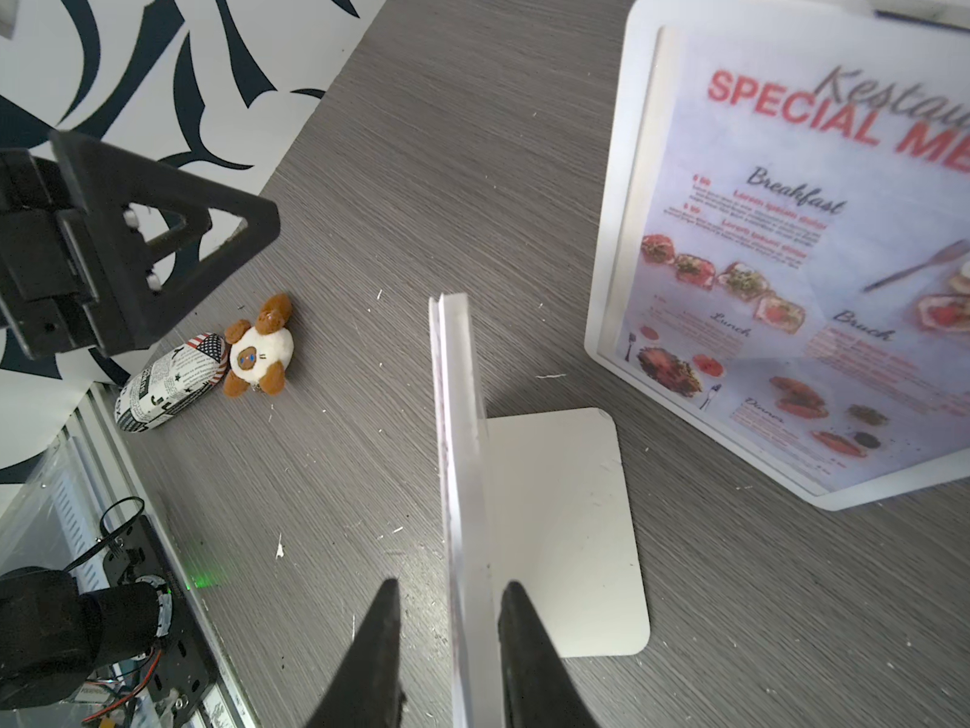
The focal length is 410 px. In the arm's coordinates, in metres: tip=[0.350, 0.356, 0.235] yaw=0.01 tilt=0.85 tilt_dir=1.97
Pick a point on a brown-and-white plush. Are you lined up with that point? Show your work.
Brown-and-white plush: at (261, 344)
Spot straight below the gripper: (474, 595)
Gap right in the picture ≈ -0.292 m
Gap up in the picture ≈ 0.158 m
Picture right, in the arm's axes = (cos(yaw), sin(yaw)) = (cos(0.01), sin(0.01)) = (1.000, 0.010)
Picture up, in the arm's axes = (-sin(yaw), cos(yaw)) = (-0.010, 1.000)
Move = gap right × picture right + gap up × picture up = -0.292 × (1.000, 0.010) + 0.158 × (-0.010, 1.000) = (-0.294, 0.155) m
New position = tip + move = (0.350, 0.356) + (-0.294, 0.155) = (0.056, 0.511) m
Length of the move = √((-0.294)² + 0.155²) = 0.332 m
Lined up (within 0.02 m)? 0.332 ≥ 0.02, so no
